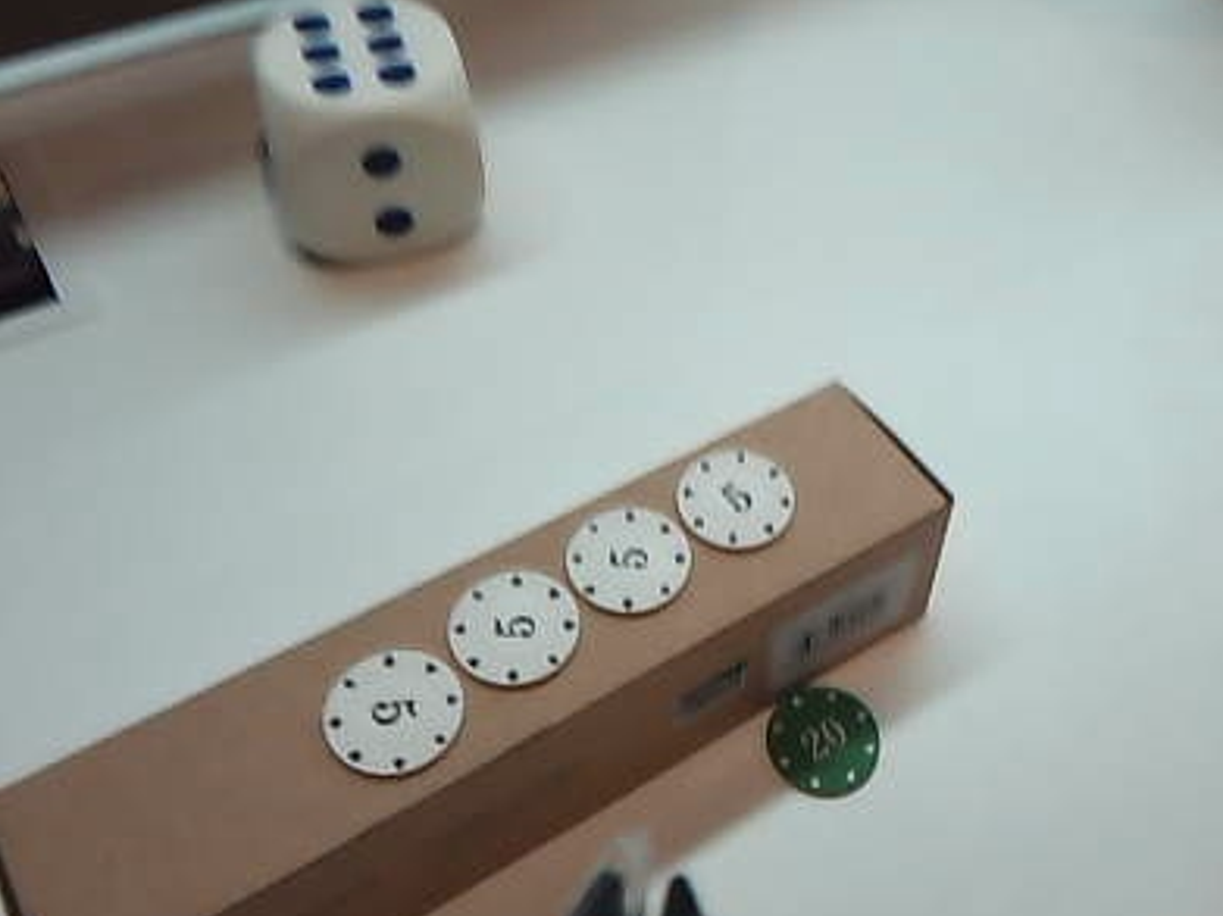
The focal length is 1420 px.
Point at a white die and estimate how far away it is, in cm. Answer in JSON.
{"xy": [367, 129], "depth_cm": 56.0}
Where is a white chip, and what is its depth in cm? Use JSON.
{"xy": [395, 704], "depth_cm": 40.5}
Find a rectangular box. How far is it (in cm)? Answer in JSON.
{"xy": [195, 864], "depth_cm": 37.4}
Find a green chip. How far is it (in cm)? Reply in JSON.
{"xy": [821, 723], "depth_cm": 48.7}
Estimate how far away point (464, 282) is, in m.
0.608
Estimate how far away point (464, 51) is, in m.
0.712
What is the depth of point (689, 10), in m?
0.749
